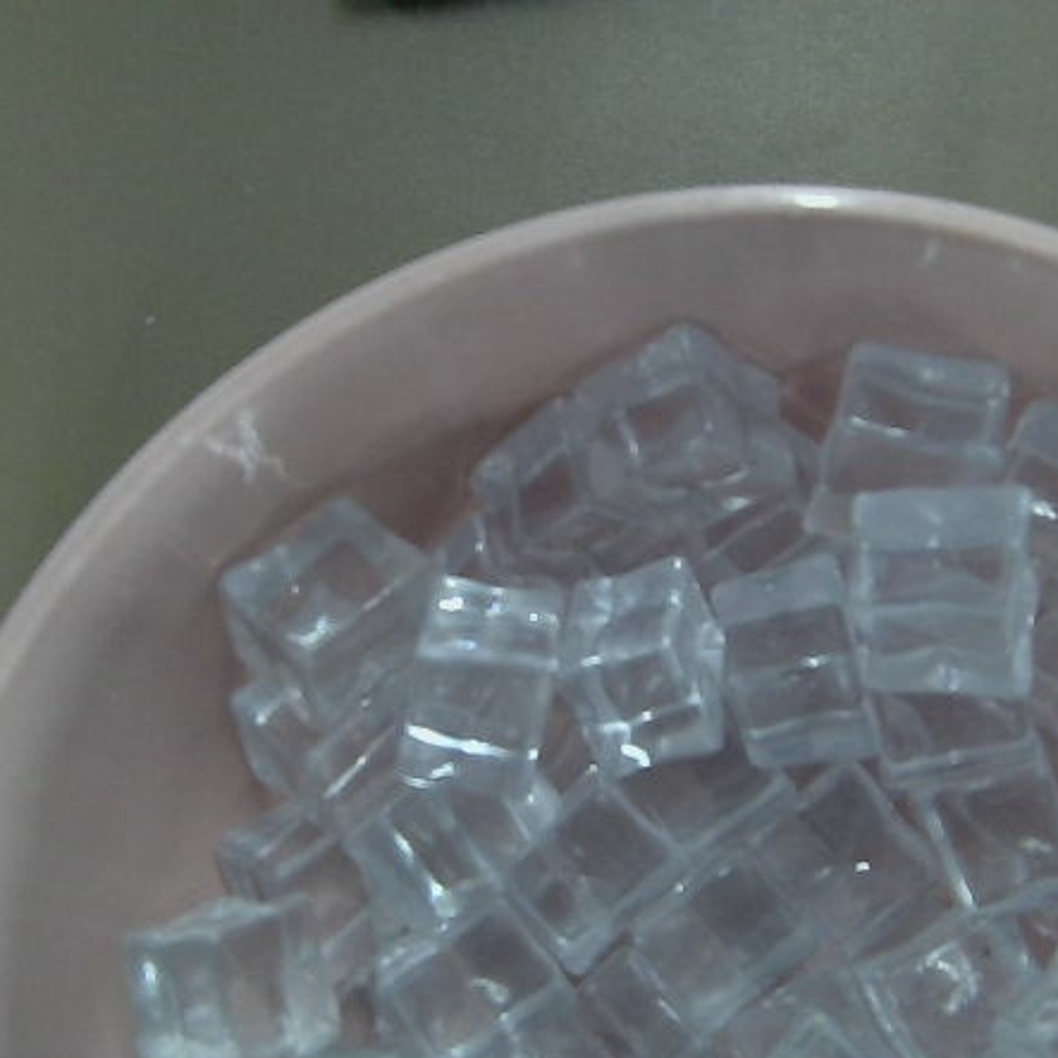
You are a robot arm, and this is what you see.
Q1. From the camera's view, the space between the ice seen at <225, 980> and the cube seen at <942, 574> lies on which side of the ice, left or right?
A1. Right

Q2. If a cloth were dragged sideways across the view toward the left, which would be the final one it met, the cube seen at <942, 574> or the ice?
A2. The ice

